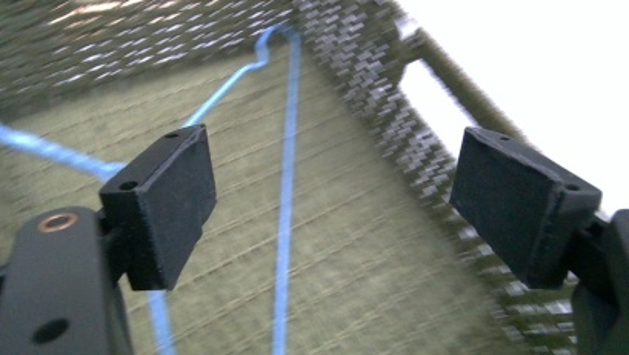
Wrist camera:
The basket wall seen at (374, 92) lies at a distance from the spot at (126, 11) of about 19.3 cm.
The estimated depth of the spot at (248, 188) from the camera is 24.8 cm.
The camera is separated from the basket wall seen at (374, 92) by 26.0 cm.
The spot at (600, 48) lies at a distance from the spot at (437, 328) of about 42.8 cm.
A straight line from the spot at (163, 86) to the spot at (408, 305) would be 25.6 cm long.
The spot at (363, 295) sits 22.3 cm from the camera.
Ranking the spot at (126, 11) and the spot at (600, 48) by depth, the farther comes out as the spot at (600, 48).
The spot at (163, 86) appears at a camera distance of 28.0 cm.
